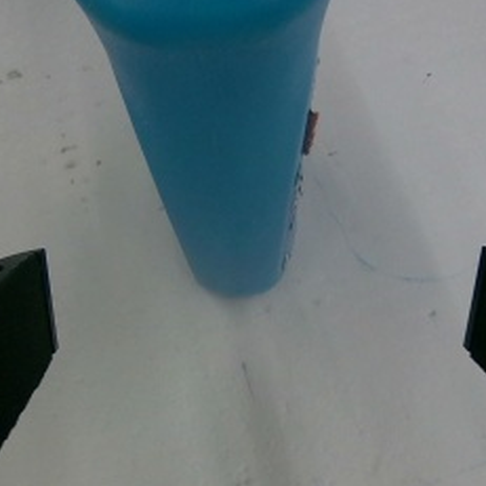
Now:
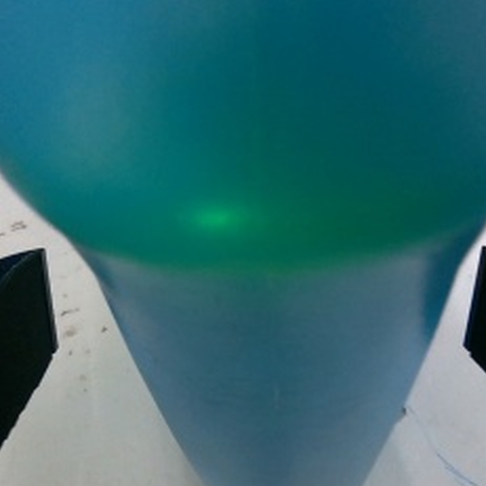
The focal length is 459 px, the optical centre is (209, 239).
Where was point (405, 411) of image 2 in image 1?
[332, 222]
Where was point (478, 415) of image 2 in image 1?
[386, 224]
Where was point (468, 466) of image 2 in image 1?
[372, 257]
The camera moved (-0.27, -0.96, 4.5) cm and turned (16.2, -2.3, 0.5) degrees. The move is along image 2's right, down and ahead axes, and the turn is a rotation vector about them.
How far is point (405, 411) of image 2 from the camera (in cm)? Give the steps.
In image 1: (332, 222)
Lens distortion: small
Without the rotation = (332, 222) rotated by (-16.2, 2.3, -0.5) degrees = (357, 353)
Disparity in y = 353 - 411 = -58 px
Pixels from centre = 353 - 239 = 114 px
Depth = (focal length * move down - pixels from centre * move ahead) / disparity = (459 * (-0.96) - 114 * 4.5) / (-58) = (-440.64 - 513) / (-58) = -953.64 / (-58) = 16.4 cm
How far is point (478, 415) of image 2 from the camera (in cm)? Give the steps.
In image 1: (386, 224)
Lens distortion: small
Without the rotation = (386, 224) rotated by (-16.2, 2.3, -0.5) degrees = (414, 355)
Disparity in x = 414 - 478 = -64 px
Pixels from centre = 414 - 209 = 205 px
Depth = (focal length * move right - pixels from centre * move ahead) / disparity = (459 * (-0.27) - 205 * 4.5) / (-64) = (-123.93 - 922.5) / (-64) = -1046.43 / (-64) = 16.4 cm
